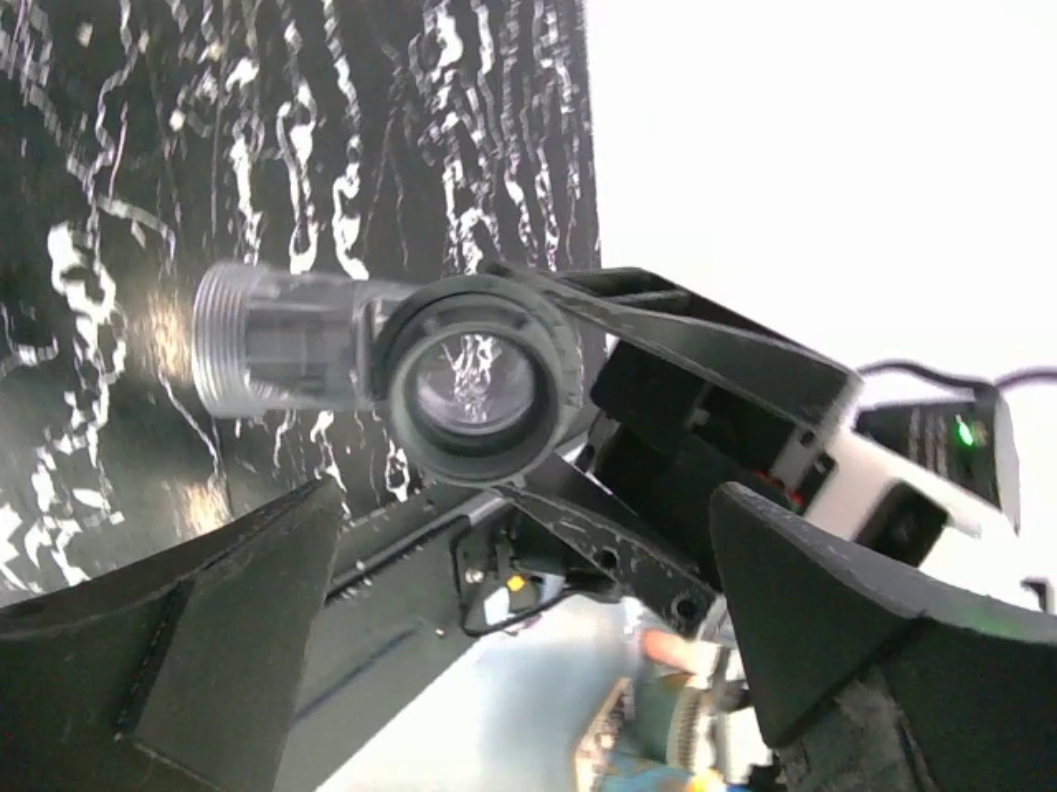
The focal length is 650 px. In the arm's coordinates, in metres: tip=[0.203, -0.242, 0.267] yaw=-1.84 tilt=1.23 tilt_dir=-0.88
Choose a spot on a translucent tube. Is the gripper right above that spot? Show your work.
Translucent tube: pixel (284, 339)
Spot straight below the gripper: (34, 443)
Gap right in the image ≈ 0.013 m
Gap up in the image ≈ 0.040 m
Image right, in the arm's axes = (cos(yaw), sin(yaw)) = (cos(-1.84), sin(-1.84)) = (-0.266, -0.964)
Image up, in the arm's axes = (-sin(yaw), cos(yaw)) = (0.964, -0.266)
Move = gap right × image right + gap up × image up = 0.013 × (-0.266, -0.964) + 0.040 × (0.964, -0.266) = (0.035, -0.023) m
Goal = tip + move = (0.203, -0.242) + (0.035, -0.023) = (0.238, -0.265) m
Length of the move = √(0.035² + (-0.023)²) = 0.042 m
Lined up (within 0.02 m)? 0.042 ≥ 0.02, so no
